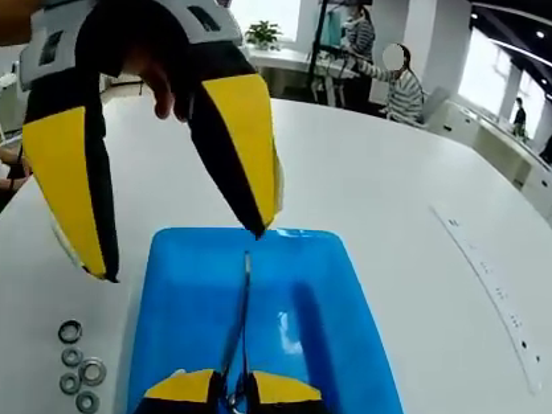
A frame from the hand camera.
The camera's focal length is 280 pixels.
- the container located at 327,322 z-depth: 6.8 inches
- foreground pick, the tweezers located at 244,312 vs the washer located at 234,412: the washer
- camera-nearest of pixel 249,283 and pixel 241,62: pixel 241,62
- pixel 376,274 depth (from camera): 9.5 inches
- distance between the container located at 327,322 and pixel 376,274: 3.5 inches
- est. distance the tweezers located at 244,312 to the washer located at 234,412: 2.7 inches
- pixel 420,380 depth estimate: 6.2 inches
